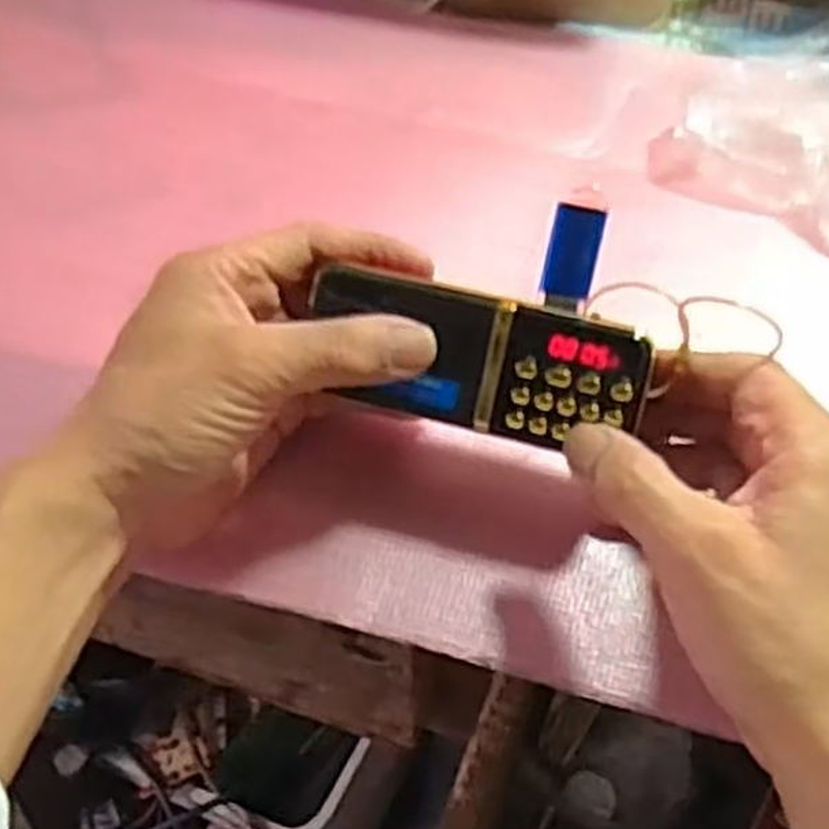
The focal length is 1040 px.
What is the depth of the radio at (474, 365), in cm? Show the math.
Edge pixels: (305, 315), (647, 395)
Physical size ≈ 12.0 cm
Apparent size = √((647 - 305)² + (395 - 315)²) = 351 px
Distance from the camera = focal length · physical size / apparent size = 1040 · 12.0 / 351 = 35.6 cm
